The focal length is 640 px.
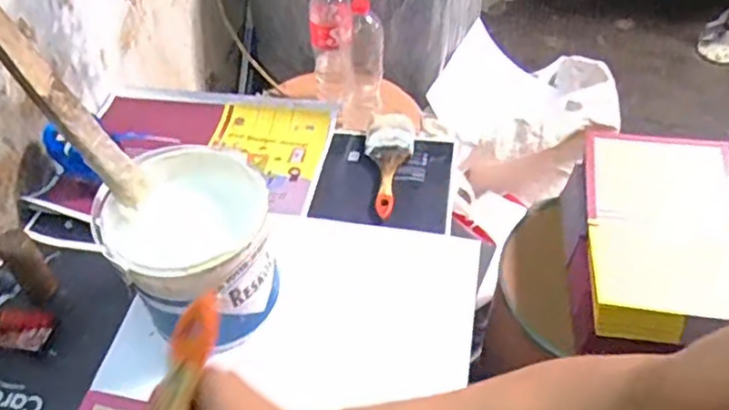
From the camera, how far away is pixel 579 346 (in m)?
1.089

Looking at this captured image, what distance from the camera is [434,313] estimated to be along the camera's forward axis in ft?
3.167

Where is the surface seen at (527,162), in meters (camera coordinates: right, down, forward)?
(0.402, -0.105, 1.587)

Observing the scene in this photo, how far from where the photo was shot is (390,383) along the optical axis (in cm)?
99.8

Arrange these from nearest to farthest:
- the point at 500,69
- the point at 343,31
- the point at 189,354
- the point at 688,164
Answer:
the point at 189,354 < the point at 688,164 < the point at 343,31 < the point at 500,69

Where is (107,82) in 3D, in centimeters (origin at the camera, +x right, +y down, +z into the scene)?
(-46.4, -22.1, 115.8)

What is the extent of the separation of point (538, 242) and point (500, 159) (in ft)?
1.165

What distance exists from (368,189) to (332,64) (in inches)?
17.69

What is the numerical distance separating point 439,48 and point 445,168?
651mm

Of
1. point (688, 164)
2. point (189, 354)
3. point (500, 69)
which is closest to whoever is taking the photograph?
point (189, 354)

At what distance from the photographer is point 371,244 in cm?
94.0

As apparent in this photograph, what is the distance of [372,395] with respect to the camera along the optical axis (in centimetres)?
100.6

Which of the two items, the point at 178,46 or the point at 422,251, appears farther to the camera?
the point at 178,46

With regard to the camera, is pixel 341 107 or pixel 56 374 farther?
pixel 341 107

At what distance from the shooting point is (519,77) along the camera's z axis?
175.1 cm

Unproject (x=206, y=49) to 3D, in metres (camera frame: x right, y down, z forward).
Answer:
(-0.382, -0.375, 1.554)

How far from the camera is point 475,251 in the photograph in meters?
0.916

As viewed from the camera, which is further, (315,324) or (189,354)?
(315,324)

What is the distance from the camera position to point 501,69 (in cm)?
167.2

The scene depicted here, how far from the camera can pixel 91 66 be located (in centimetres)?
110.8

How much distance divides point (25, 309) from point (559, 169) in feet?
4.018

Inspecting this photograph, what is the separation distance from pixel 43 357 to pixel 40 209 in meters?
0.251

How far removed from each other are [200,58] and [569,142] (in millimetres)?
907
